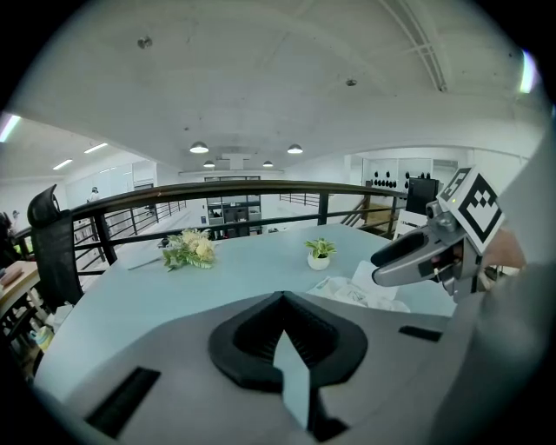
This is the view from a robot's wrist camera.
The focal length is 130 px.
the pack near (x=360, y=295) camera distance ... 0.2 meters
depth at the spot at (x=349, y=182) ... 4.1 meters
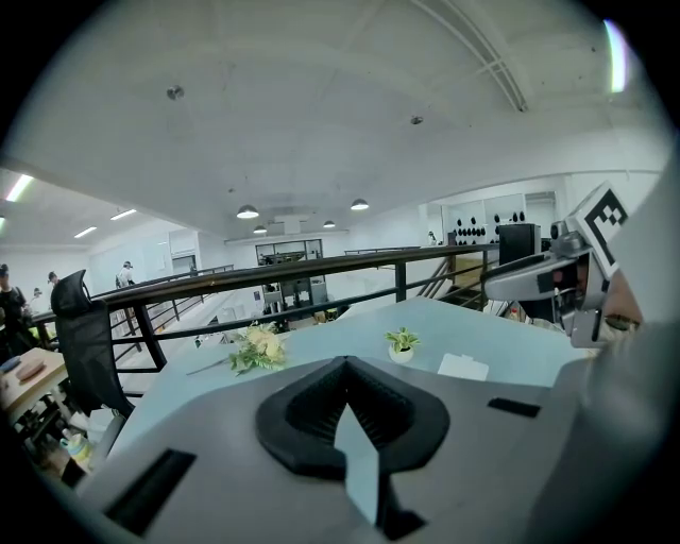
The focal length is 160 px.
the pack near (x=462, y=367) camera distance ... 0.2 meters
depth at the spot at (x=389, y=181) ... 4.0 meters
